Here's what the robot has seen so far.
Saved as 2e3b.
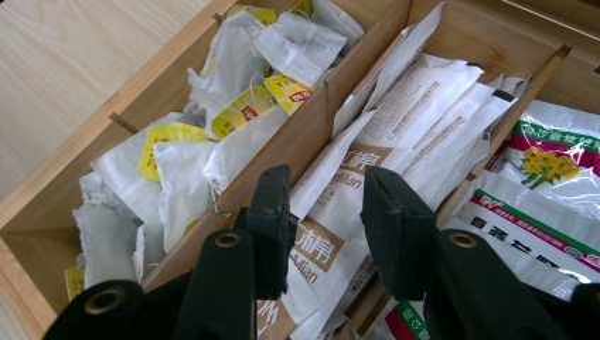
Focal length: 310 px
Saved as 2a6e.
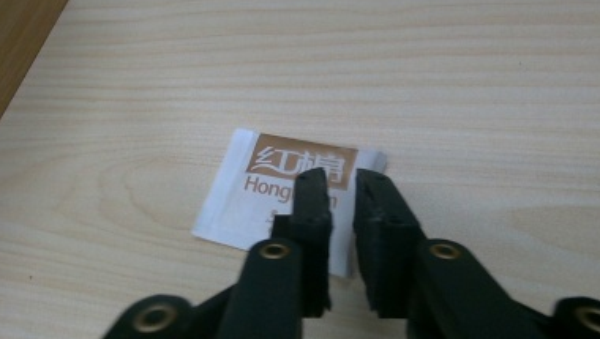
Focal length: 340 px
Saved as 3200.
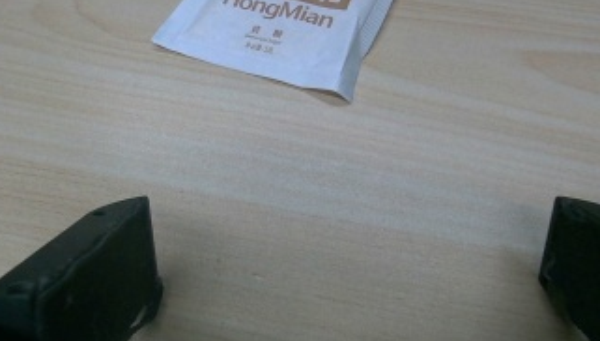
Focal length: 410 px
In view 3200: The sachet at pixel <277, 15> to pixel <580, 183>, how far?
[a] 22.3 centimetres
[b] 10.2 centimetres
b
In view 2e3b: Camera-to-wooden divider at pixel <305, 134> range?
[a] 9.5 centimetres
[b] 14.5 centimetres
b
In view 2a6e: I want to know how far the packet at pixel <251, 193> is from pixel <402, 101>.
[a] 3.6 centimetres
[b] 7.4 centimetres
b
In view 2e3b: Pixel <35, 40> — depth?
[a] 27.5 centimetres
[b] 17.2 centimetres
a
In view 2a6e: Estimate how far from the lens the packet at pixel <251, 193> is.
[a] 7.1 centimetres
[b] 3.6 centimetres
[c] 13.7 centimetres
c
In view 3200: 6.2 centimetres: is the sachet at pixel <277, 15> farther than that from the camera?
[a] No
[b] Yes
b
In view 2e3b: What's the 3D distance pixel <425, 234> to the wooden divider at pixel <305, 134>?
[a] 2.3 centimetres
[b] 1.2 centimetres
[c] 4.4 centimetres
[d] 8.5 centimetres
d
